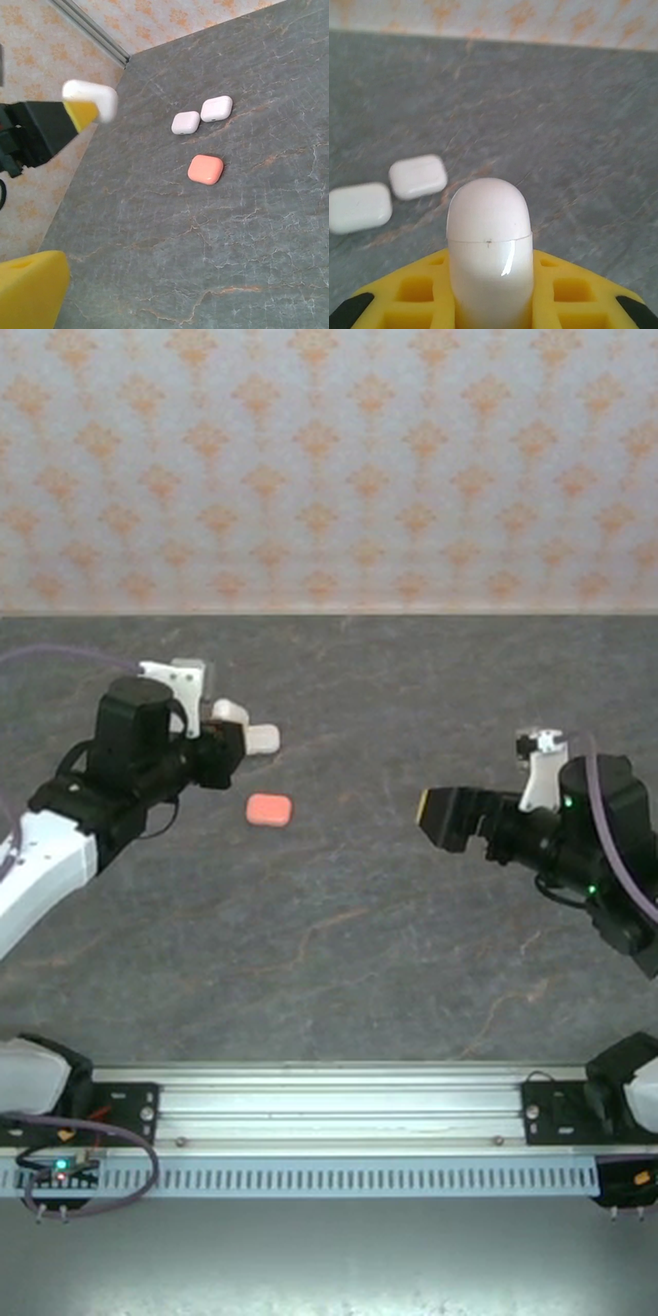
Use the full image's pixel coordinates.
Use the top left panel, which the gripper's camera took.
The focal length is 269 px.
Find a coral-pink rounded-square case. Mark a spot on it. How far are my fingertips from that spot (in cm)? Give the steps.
Where the fingertips would meet: at (201, 262), depth ~ 9.3 cm
Coral-pink rounded-square case: at (206, 170), depth ~ 41.3 cm
Ahead = object depth - fingertip depth = 41.3 - 9.3 = 32.0 cm
Right of the fingertips ~ 1.0 cm
Down from the fingertips ~ -2.3 cm
Straight-line distance = sqrt(ahead**2 + right**2 + down**2) = sqrt(32.0**2 + 1.0**2 + (-2.3)**2) = 32.1 cm
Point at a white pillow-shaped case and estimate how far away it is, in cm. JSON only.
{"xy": [186, 122], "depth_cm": 49.6}
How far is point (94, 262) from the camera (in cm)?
50.5
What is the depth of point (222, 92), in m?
0.50
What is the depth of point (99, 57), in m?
0.84
